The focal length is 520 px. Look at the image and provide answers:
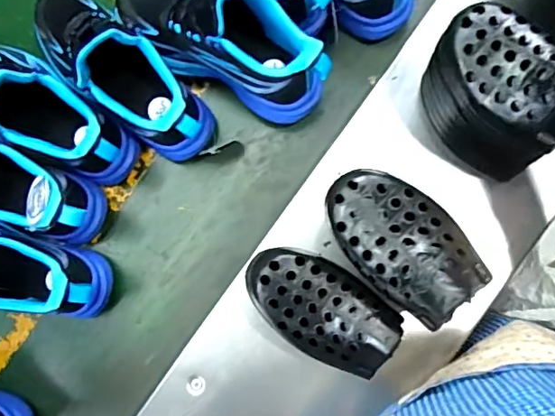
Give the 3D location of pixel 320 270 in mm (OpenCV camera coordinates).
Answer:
(39, 57, 465)

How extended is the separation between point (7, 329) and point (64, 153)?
0.245 metres

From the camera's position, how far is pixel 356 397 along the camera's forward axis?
59.0 centimetres

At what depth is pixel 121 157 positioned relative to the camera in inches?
22.93

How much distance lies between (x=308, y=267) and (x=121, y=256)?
0.818 feet

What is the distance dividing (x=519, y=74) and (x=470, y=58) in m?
0.044

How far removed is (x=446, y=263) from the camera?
40.5 cm

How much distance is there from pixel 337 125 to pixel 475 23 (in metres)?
0.182

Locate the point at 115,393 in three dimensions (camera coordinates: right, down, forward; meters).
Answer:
(-0.186, 0.216, 0.582)

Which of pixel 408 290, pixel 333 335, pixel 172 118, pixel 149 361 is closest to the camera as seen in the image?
pixel 408 290

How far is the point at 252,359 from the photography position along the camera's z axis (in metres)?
0.565

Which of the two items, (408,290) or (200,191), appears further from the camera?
(200,191)

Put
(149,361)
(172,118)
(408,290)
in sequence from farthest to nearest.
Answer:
(149,361), (172,118), (408,290)

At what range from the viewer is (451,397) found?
14.89 inches

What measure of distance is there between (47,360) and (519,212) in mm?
558

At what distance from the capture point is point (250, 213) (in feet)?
1.925

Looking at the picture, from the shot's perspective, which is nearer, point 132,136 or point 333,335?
point 333,335

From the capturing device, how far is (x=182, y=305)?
58.9 centimetres

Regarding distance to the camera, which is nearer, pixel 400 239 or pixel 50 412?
pixel 400 239

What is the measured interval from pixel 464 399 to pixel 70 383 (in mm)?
446

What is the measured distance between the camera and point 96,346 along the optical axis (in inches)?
23.44

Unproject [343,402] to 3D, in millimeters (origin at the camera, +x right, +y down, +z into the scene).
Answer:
(78, 228, 590)

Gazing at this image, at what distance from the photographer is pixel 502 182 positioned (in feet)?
1.843
